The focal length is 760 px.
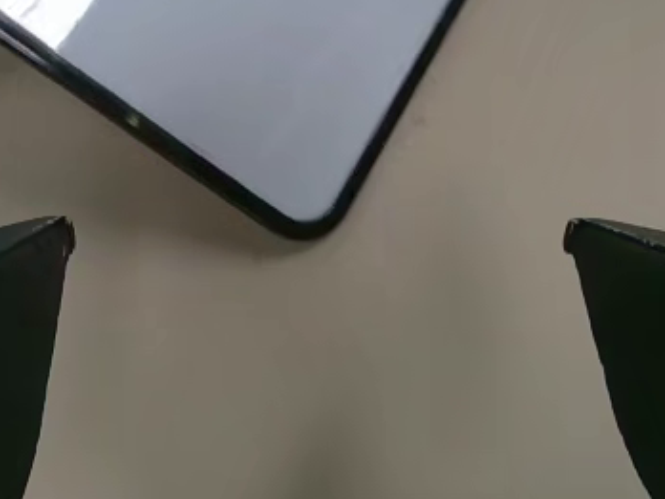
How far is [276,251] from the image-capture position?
0.19 m

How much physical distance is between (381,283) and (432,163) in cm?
3.4

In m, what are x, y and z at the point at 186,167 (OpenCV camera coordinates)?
(-0.032, -0.018, 0.161)

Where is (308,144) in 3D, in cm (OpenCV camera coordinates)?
(-0.6, -2.4, 17.3)

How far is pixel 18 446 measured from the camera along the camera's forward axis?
3.18 inches

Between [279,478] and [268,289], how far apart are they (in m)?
0.04

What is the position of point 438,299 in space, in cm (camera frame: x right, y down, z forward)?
(2.3, 1.1, 17.5)

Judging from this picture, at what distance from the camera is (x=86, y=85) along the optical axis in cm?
15.2

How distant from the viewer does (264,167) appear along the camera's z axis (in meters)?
0.17

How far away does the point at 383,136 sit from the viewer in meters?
0.18

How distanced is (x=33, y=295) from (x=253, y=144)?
8.7 centimetres

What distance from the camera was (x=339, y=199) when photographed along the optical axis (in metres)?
0.18

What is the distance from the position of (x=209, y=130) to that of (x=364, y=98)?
0.130ft

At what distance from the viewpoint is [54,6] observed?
0.15 meters

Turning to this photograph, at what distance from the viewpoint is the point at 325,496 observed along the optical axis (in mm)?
159

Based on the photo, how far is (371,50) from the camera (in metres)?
0.18
